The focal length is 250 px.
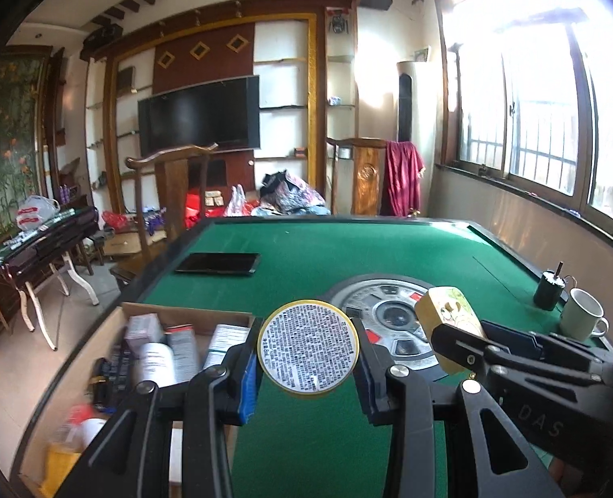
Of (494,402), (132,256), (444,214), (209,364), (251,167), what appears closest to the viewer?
(494,402)

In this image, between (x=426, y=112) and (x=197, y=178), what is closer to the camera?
(x=426, y=112)

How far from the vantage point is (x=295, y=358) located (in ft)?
0.286

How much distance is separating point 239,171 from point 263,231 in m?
1.761

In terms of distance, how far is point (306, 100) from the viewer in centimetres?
193.0

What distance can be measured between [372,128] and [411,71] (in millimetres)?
633

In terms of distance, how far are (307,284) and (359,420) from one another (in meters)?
0.238

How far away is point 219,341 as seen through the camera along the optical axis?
226mm

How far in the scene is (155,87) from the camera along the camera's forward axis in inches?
68.12

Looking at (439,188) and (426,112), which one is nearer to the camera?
(426,112)

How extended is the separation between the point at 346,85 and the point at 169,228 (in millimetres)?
1859

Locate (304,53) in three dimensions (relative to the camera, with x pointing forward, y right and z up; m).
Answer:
(1.731, -0.022, 1.769)

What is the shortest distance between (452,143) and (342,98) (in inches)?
40.28

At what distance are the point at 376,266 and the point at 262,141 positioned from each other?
1985mm

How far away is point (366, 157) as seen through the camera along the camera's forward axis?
4.081 feet

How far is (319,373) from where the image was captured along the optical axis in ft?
0.274

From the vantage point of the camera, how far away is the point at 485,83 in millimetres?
1198

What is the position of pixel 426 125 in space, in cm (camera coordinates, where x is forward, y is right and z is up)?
(163.9, 95.3, 99.9)

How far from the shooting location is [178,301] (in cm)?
34.1

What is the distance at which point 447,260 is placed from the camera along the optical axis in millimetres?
467

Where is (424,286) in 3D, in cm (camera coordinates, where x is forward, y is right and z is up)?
(37.9, 19.8, -6.1)

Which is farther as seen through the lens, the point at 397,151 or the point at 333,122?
the point at 333,122

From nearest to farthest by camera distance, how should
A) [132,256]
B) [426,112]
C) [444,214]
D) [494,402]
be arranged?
[494,402]
[132,256]
[426,112]
[444,214]
